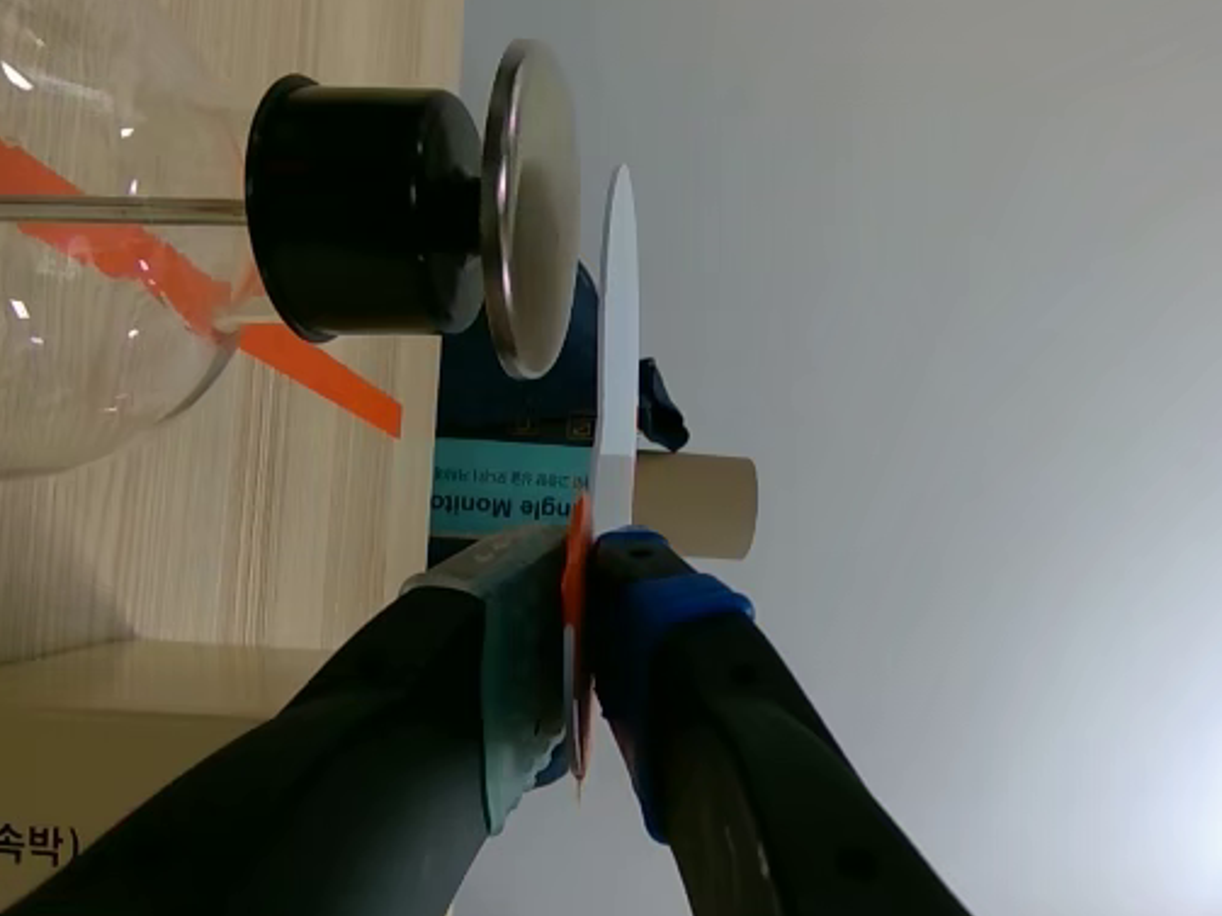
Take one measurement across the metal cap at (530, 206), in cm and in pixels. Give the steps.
True span ≈ 5.0 cm
Endpoints: (530, 42), (530, 377)
Apparent span = 377 - 42 = 335 px
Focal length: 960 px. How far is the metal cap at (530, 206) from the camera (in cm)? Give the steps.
Distance from the camera = focal length * true span / apparent span = 960 * 5.0 / 335 = 14.3 cm
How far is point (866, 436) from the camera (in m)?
1.247
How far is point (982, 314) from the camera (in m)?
1.146
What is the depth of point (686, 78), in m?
1.035
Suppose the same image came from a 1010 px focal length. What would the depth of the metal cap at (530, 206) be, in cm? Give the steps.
Distance from the camera = focal length * true span / apparent span = 1010 * 5.0 / 335 = 15.1 cm
